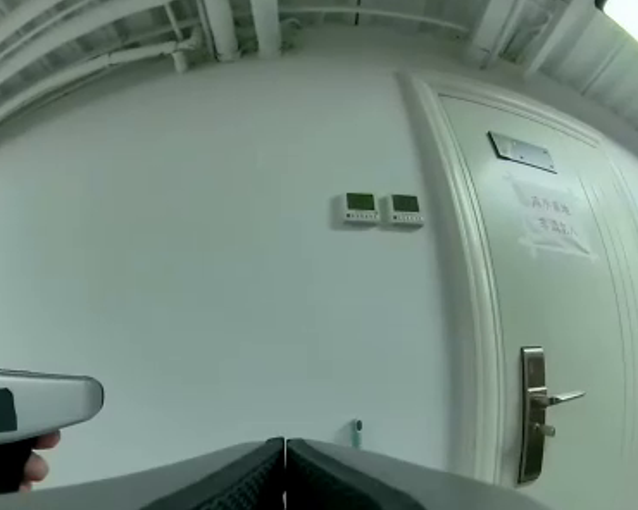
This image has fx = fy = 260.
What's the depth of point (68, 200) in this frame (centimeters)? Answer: Close to 65.2 centimeters.
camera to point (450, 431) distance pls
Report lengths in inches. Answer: Point (450, 431) sits about 18.5 inches away.
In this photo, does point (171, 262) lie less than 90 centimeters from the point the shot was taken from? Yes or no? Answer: Yes
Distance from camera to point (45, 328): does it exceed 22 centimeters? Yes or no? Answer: Yes
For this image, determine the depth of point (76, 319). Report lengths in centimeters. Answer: I'd estimate 50.3 centimeters.
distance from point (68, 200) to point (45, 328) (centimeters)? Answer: Roughly 43.5 centimeters.
